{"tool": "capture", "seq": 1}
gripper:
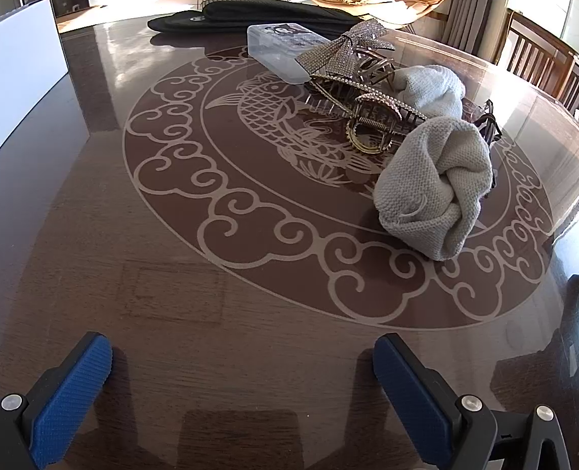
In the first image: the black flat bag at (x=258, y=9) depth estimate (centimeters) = 32.6
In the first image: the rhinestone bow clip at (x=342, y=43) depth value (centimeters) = 20.7
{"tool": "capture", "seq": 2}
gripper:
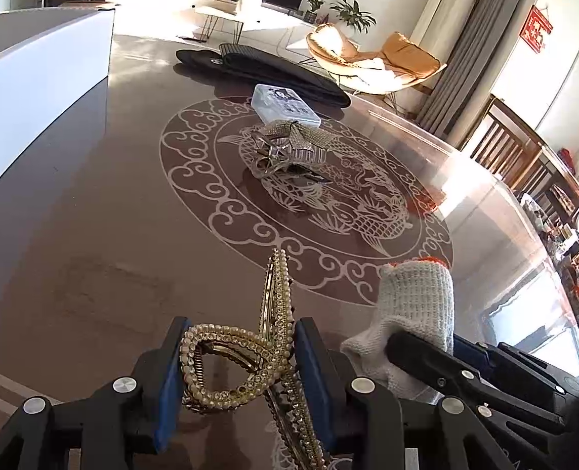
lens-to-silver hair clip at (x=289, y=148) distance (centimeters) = 27.1
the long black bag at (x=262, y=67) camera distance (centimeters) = 45.4
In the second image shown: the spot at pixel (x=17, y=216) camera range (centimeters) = 16.4
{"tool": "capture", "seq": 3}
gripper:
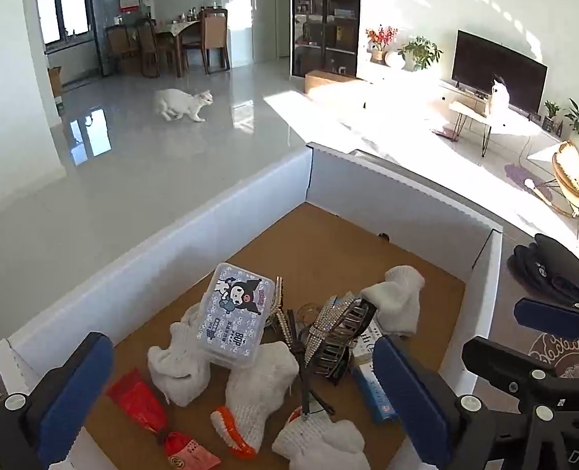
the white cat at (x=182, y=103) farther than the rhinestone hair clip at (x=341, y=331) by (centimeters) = 203.2
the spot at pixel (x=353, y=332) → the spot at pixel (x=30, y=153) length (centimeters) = 191.7
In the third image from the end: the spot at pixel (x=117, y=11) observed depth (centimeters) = 186.8
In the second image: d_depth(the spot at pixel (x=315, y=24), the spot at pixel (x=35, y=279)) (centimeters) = 226.8
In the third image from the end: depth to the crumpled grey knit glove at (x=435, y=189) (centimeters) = 12.5
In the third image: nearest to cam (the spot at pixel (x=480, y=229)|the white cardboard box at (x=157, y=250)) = white cardboard box at (x=157, y=250)
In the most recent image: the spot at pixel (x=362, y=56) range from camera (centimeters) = 268.3
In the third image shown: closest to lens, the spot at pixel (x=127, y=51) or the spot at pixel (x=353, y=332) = spot at pixel (x=353, y=332)
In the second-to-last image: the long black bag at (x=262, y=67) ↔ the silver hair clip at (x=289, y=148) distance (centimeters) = 27.0
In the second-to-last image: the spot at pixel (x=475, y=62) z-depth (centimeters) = 196.0
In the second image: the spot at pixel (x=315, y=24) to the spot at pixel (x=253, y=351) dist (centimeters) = 306.2
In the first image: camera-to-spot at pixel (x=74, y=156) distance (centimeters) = 16.8
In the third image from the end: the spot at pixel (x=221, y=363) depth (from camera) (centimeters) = 10.8
